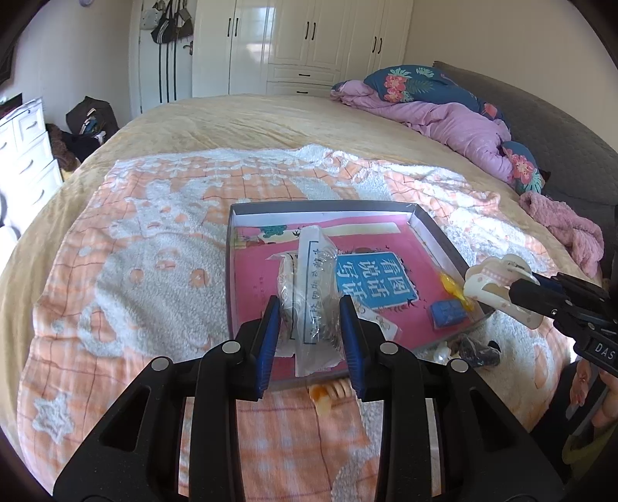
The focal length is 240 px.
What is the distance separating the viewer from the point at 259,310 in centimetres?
23.3

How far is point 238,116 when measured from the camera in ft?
2.666

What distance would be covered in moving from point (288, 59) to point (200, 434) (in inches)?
107.69

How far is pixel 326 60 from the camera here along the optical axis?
6.516ft

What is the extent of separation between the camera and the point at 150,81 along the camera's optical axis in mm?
1970

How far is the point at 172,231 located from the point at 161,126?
688 mm

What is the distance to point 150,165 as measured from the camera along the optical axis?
43.8cm

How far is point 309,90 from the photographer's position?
2.200 m

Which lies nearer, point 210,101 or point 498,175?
point 498,175

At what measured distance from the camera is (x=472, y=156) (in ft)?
2.874

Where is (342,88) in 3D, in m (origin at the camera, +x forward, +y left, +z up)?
(1.259, -0.216, 1.001)

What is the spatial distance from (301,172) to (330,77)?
2.387m

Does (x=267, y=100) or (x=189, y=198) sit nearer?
(x=189, y=198)

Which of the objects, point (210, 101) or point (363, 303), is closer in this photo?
point (363, 303)

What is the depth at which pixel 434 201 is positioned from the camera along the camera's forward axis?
1.445 feet

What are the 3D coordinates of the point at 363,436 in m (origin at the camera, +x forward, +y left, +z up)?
(0.151, -0.047, -0.163)

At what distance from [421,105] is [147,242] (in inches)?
54.03
